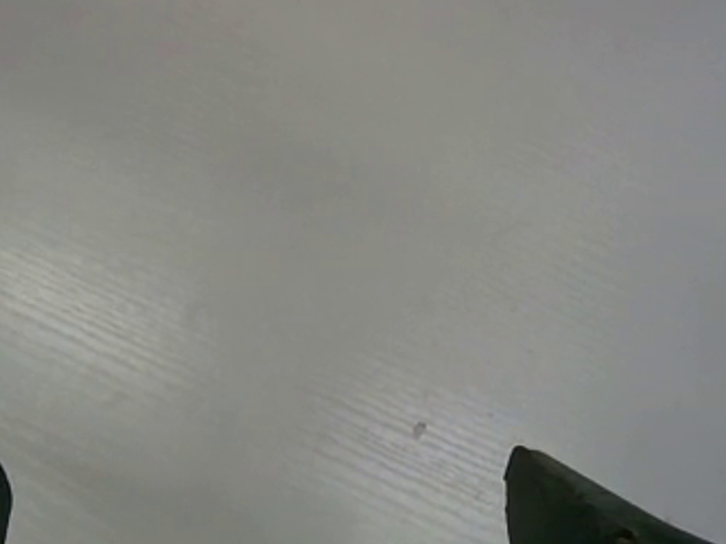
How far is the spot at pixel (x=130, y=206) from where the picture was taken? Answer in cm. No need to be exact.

That's 31 cm.

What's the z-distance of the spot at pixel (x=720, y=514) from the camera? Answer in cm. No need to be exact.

The camera is 30 cm from the spot at pixel (x=720, y=514).

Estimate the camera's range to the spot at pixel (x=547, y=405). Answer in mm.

About 305 mm from the camera.

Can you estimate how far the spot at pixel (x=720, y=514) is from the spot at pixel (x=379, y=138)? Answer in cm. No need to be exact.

The distance is about 18 cm.

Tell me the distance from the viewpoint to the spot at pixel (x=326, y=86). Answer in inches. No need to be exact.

Estimated at 13 in.

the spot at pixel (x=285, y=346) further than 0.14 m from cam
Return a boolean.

True

